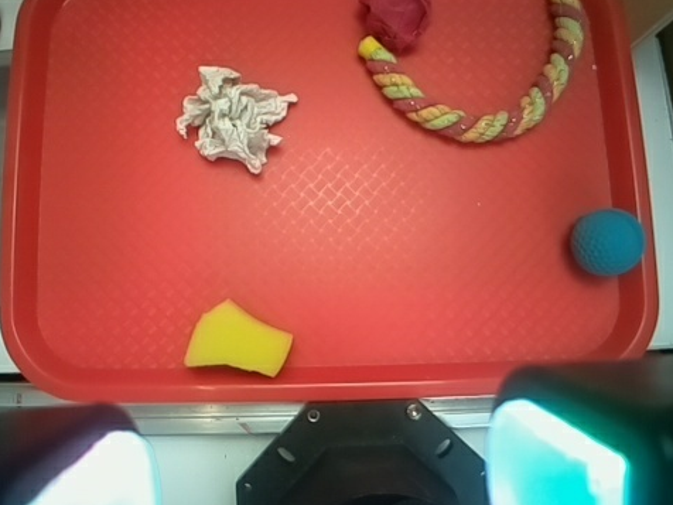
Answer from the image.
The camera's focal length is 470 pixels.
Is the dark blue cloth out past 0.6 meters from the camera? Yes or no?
No dark blue cloth in this image
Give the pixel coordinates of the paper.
(232,116)
